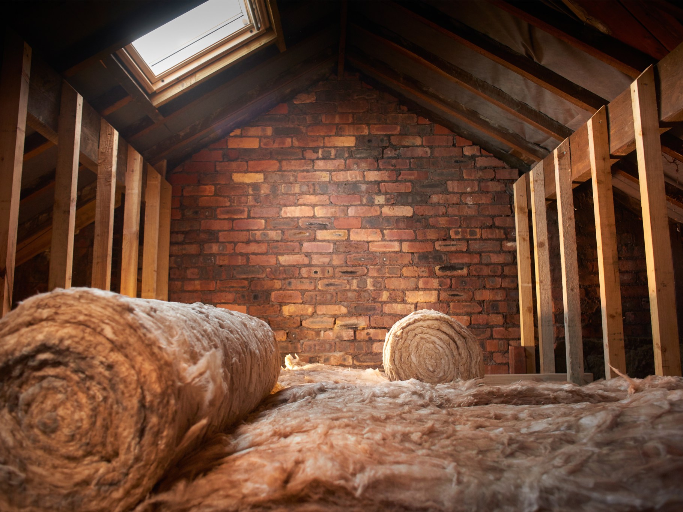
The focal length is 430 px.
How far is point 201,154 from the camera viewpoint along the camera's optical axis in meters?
3.78

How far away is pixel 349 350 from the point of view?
11.7ft

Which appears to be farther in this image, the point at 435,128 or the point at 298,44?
the point at 435,128

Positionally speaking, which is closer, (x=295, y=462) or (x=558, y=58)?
(x=295, y=462)

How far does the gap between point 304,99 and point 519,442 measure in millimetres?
3468

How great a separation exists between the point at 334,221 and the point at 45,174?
2.09 m

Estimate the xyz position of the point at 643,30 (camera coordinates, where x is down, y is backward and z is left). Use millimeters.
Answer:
(-1016, -1984, -1361)

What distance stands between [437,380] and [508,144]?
2.08 meters

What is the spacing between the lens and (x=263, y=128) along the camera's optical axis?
385cm

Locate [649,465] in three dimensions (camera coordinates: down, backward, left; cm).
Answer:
(40, -84, -59)

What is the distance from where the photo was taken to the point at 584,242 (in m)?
3.68

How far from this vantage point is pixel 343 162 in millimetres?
3785

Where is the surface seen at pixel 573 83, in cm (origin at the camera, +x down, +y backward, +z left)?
(-100, -254, -134)

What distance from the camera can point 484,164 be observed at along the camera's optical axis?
3.77 meters

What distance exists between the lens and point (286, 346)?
356cm

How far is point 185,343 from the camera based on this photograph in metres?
0.99

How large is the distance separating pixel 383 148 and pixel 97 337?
328cm

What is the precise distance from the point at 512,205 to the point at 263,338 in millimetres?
2741

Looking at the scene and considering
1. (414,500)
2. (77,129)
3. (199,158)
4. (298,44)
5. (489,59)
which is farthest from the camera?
(199,158)

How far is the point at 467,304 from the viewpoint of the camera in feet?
11.8

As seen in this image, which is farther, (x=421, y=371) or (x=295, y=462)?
(x=421, y=371)

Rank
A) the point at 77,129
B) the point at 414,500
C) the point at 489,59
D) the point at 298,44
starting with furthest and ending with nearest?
the point at 298,44
the point at 489,59
the point at 77,129
the point at 414,500

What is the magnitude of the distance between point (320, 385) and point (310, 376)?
64 cm
